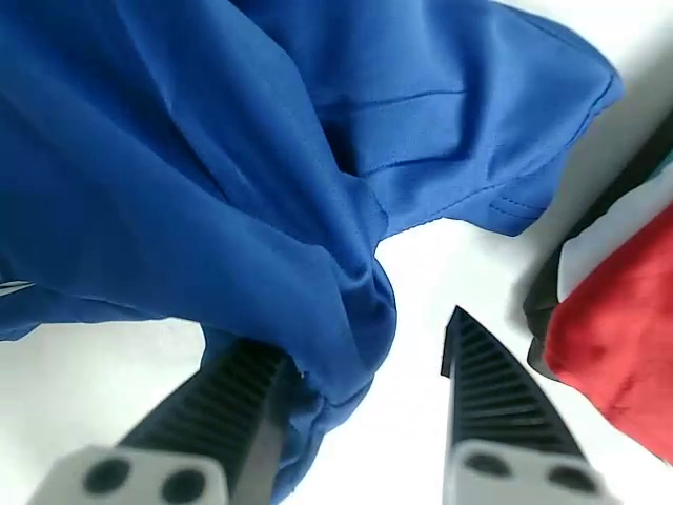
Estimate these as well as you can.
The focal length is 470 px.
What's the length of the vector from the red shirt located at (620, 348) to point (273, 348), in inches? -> ~4.5 inches
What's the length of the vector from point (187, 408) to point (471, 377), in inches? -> ~2.3 inches
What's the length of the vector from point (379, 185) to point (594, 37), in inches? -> ~4.0 inches
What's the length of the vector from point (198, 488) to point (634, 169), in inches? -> ~7.9 inches
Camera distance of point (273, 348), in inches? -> ~4.7 inches
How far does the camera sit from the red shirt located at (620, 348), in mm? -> ~157 millimeters
